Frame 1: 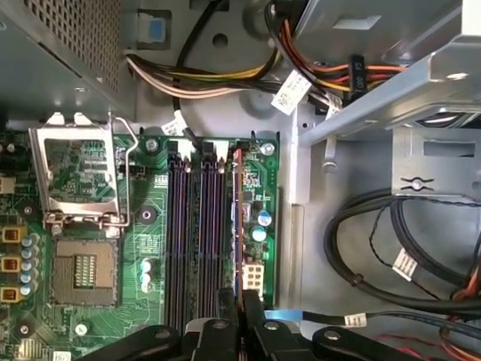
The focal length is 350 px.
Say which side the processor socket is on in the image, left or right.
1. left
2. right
1
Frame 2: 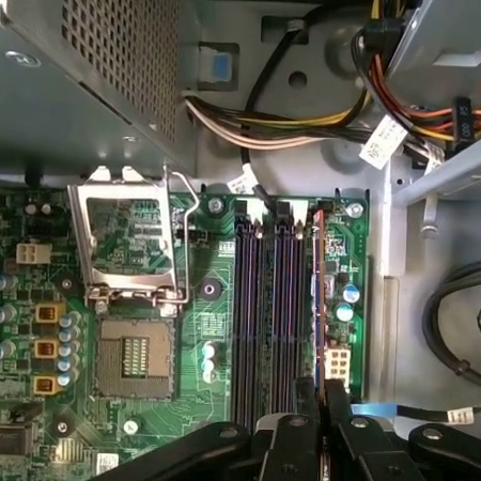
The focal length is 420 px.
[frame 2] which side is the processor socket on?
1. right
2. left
2
